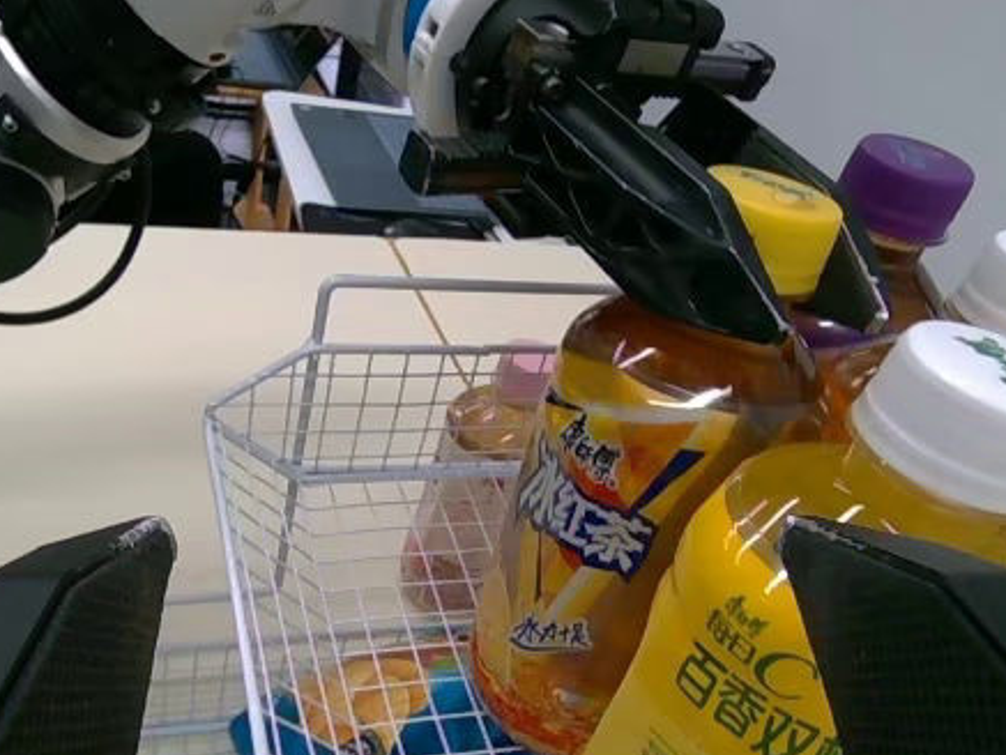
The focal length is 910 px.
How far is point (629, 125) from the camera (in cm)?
17.9
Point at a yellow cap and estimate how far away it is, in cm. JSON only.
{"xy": [790, 217], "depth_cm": 17.5}
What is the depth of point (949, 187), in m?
0.209
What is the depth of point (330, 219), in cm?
106.7
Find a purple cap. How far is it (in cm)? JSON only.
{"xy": [903, 182], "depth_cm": 20.5}
